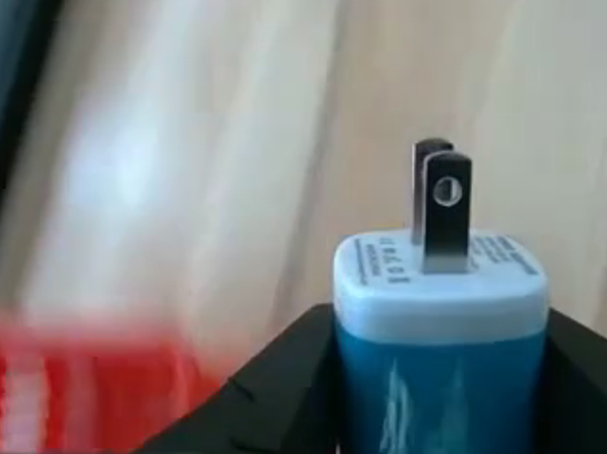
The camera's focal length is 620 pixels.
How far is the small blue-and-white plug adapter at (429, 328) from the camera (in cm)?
8.0
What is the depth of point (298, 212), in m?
0.20
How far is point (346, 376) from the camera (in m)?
0.08
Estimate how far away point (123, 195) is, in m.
0.23
